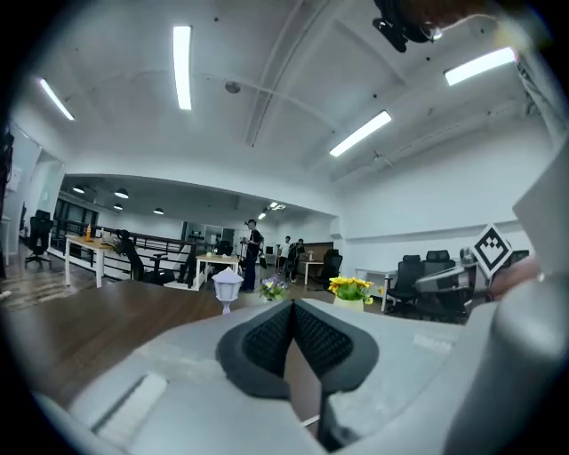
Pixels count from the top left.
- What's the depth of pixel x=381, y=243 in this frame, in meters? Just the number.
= 2.569
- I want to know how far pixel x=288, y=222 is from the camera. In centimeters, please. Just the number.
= 554.8
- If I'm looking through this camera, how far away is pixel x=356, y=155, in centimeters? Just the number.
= 263.4
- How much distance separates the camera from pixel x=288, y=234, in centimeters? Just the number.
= 539.1
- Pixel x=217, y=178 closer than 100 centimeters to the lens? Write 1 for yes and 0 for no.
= 0
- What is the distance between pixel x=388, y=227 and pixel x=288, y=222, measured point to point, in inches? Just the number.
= 148.9
